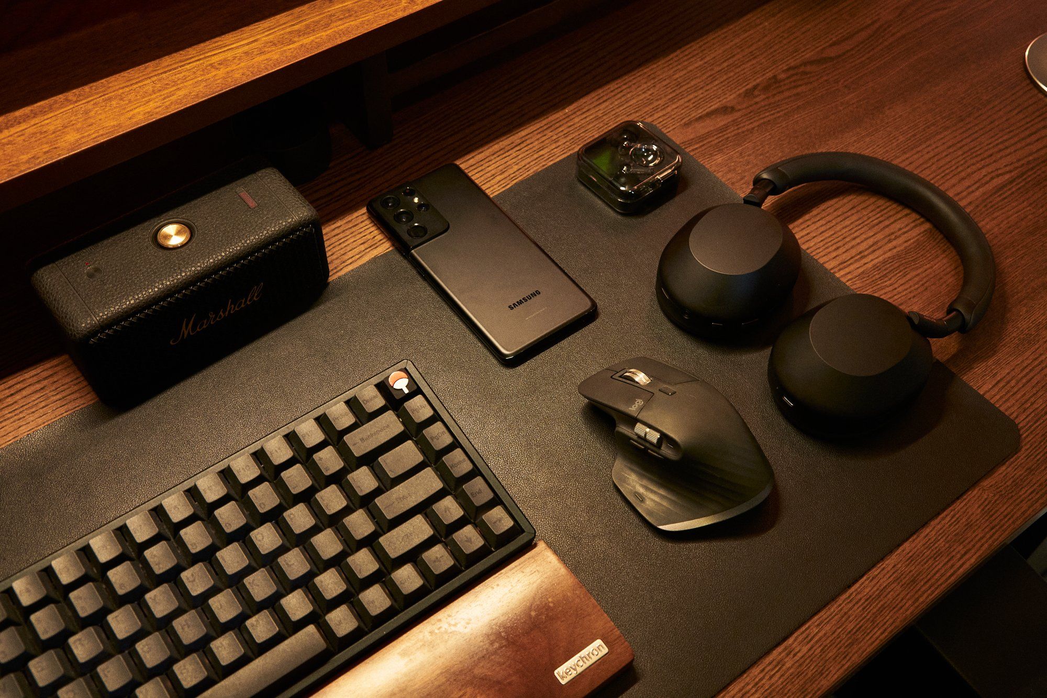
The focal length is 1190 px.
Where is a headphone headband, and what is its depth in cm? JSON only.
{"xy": [912, 199], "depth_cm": 87.3}
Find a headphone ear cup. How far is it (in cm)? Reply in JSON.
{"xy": [847, 365], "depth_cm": 73.9}
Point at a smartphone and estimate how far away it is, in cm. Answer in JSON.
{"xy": [482, 263], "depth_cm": 83.0}
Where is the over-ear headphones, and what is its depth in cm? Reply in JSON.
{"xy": [837, 332], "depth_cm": 75.1}
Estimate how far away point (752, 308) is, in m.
0.78
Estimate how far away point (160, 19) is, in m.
0.79
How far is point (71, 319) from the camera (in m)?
0.71
